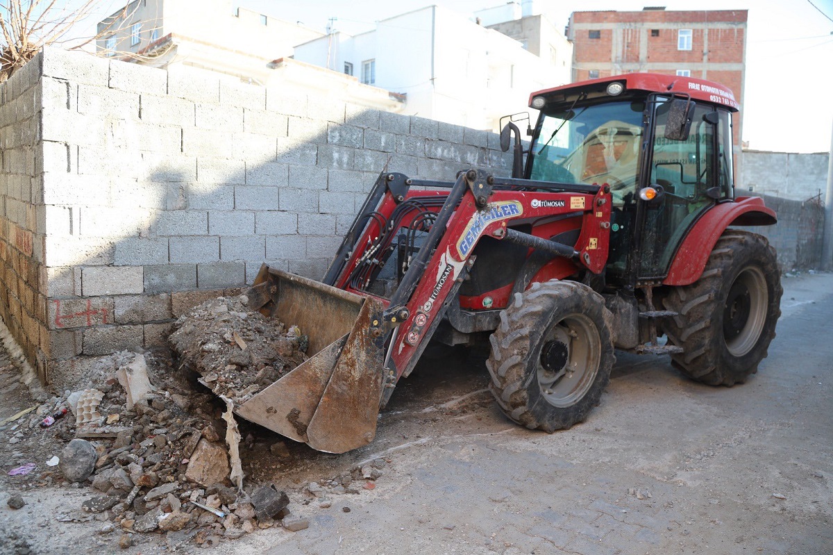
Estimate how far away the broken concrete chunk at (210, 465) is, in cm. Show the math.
Edges: (217, 444), (202, 485)
Real size ≈ 24.1 cm
Apparent size = √((217 − 202)² + (485 − 444)²) = 44 px
Focal length ≈ 620 px
Depth = focal length × real size ÷ apparent size = 620 × 24.1 ÷ 44 = 339.6 cm
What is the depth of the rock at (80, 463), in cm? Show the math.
Edges: (77, 438), (77, 481)
Real size ≈ 24.5 cm
Apparent size = 481 − 438 = 43 px
Depth = focal length × real size ÷ apparent size = 620 × 24.5 ÷ 43 = 353.3 cm
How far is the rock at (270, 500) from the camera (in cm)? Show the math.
Edges: (253, 506), (287, 495)
Real size ≈ 18.3 cm
Apparent size = √((287 − 253)² + (506 − 495)²) = 36 px
Depth = focal length × real size ÷ apparent size = 620 × 18.3 ÷ 36 = 315.2 cm
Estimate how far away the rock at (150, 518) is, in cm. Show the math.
Edges: (133, 528), (163, 512)
Real size ≈ 17.0 cm
Apparent size = √((163 − 133)² + (528 − 512)²) = 34 px
Depth = focal length × real size ÷ apparent size = 620 × 17.0 ÷ 34 = 310.0 cm
